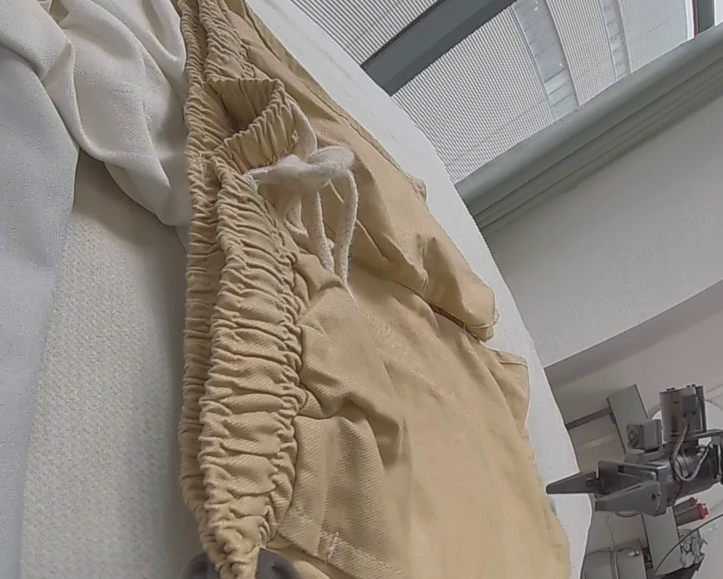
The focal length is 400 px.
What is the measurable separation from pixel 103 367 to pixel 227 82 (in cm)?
11.1

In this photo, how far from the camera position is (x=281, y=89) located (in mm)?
139

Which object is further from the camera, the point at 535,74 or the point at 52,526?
the point at 535,74

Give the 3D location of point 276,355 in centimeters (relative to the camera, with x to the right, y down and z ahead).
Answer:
(-2.2, 1.7, 10.2)

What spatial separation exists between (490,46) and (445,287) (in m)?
1.46

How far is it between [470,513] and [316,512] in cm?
18.4

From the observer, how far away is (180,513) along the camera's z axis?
0.273 feet

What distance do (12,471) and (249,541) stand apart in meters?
0.05

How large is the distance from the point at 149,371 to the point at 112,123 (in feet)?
0.26

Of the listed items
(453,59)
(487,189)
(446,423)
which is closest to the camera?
(446,423)

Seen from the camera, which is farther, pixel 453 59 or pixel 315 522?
pixel 453 59

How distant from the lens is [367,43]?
1372 millimetres

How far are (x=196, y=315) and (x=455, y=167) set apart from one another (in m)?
1.93

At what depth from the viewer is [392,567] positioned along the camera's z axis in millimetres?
104

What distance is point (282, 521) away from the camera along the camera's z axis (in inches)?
3.35

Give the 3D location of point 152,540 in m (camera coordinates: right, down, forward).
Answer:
(-0.046, 0.059, 0.072)

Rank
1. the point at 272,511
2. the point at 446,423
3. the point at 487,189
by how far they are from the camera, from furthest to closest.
1. the point at 487,189
2. the point at 446,423
3. the point at 272,511

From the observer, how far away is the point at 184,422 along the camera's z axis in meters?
0.09

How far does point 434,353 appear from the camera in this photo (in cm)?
29.0

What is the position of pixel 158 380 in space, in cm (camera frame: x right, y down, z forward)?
(-5.6, 2.5, 9.8)

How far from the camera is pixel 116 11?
11.3cm

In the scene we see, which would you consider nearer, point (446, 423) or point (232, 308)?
point (232, 308)

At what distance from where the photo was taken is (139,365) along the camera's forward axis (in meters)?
0.10
